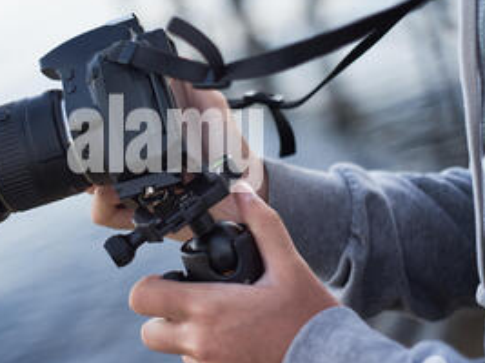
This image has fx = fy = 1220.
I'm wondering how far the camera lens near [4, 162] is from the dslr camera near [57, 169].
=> 3.3 cm
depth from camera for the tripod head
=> 72.7 cm
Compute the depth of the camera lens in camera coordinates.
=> 76.4 cm
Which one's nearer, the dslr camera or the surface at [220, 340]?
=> the surface at [220, 340]
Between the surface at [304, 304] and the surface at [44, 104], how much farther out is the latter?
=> 11.6 cm
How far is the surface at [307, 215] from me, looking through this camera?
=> 80.8 cm
